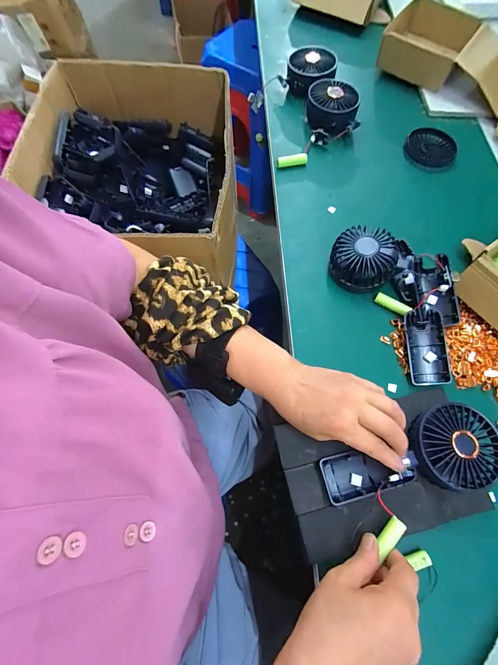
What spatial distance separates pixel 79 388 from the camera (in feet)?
0.622

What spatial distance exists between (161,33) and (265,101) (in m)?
2.066

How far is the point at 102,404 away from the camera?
0.196 meters

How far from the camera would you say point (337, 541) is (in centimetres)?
26.3

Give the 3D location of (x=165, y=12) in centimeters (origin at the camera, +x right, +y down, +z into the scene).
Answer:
(-46.2, -181.1, 198.3)

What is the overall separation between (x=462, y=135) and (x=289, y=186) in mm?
348

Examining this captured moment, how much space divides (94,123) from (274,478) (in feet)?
3.227

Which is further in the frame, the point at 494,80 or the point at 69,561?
the point at 494,80

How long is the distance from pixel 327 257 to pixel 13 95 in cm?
167.4

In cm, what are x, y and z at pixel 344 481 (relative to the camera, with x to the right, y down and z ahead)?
(10.0, 15.5, 29.4)

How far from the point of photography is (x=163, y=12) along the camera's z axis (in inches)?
77.90

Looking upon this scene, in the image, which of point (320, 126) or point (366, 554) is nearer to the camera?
point (366, 554)

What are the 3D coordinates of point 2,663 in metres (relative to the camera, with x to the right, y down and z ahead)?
(-0.105, 0.142, 0.122)

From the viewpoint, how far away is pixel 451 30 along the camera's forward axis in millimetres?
653

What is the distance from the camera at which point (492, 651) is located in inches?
9.36

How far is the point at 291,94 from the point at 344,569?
737mm

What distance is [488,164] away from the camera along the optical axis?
1.800 feet

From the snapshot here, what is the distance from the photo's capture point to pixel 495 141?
559 mm

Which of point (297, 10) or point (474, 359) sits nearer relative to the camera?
point (474, 359)

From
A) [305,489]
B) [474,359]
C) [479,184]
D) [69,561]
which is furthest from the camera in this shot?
[479,184]

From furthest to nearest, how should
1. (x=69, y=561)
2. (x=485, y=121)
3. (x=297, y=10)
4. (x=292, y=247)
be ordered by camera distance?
(x=297, y=10), (x=485, y=121), (x=292, y=247), (x=69, y=561)

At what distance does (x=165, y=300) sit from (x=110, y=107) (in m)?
0.530

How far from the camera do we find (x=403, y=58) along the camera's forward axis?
0.603m
